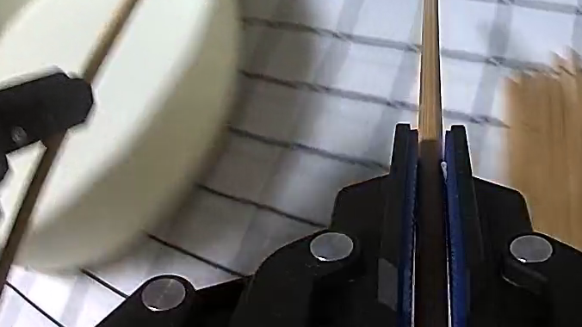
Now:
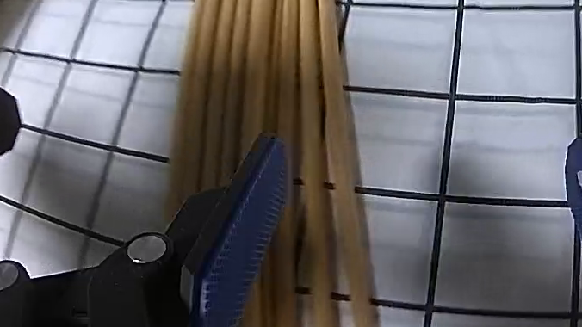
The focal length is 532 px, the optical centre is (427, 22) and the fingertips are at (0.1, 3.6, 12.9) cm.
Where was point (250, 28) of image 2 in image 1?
[572, 232]
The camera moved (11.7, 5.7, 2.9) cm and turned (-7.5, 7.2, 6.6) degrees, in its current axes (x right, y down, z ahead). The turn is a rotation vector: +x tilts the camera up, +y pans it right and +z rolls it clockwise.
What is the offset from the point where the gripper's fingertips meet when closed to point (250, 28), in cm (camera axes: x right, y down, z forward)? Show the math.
In image 1: (572, 232)
Lens distortion: noticeable, but triangulation still works here
Corrected for the turn = (572, 232) rotated by (7.5, -7.2, -6.6) degrees = (516, 138)
Shift in x = 516 - 250 = 266 px
Pixels from centre = 516 - 427 = 89 px
Depth = (focal length × move right - pixels from centre × move ahead) / shift = (532 × 11.7 - 89 × 2.9) / 266 = (6224.4 - 258.1) / 266 = 5966.3 / 266 = 22.4 cm
Right of the camera ≈ -7.7 cm
Down from the camera ≈ 0.3 cm
Offset = (right, down, depth) - fingertips = (-7.7, 0.3, 22.4) - (0.1, 3.6, 12.9) = (-7.8, -3.3, 9.5) cm
Is that point where the fingertips would close? no
